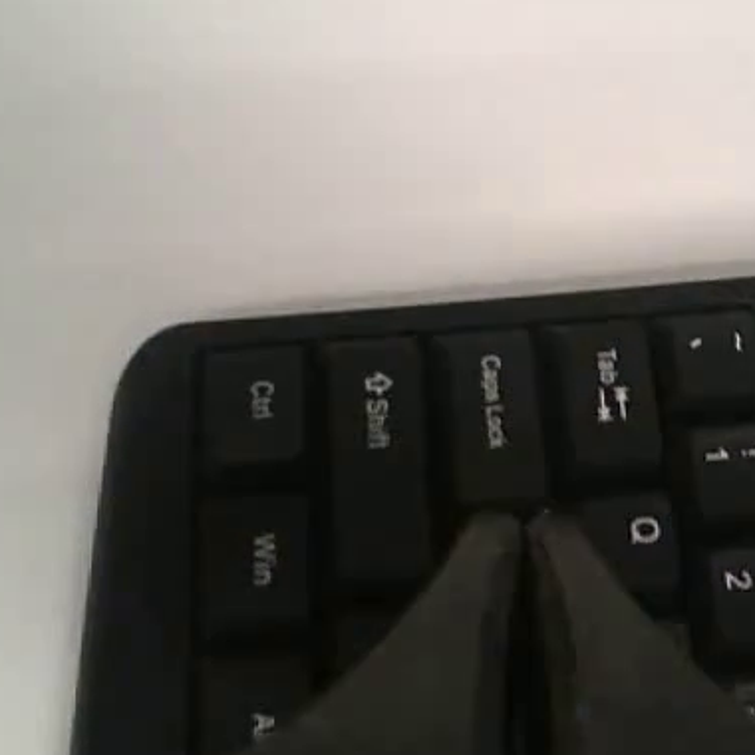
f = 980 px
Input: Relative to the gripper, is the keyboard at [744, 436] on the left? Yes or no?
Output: no
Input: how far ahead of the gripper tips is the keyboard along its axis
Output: around 41 mm
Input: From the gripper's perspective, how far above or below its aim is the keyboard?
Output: 8 mm up
